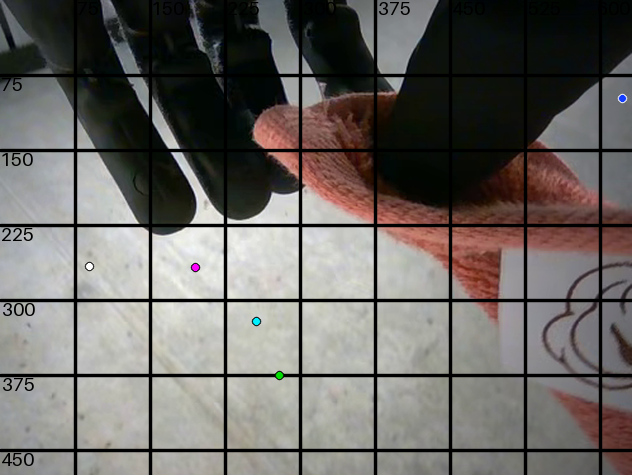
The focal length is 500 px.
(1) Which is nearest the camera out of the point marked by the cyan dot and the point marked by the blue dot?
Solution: the point marked by the cyan dot
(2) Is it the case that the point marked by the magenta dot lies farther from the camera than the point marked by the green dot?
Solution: Yes
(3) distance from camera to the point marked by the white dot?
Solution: Looks like 87.9 centimetres.
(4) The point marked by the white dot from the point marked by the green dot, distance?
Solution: 39.9 centimetres or so.
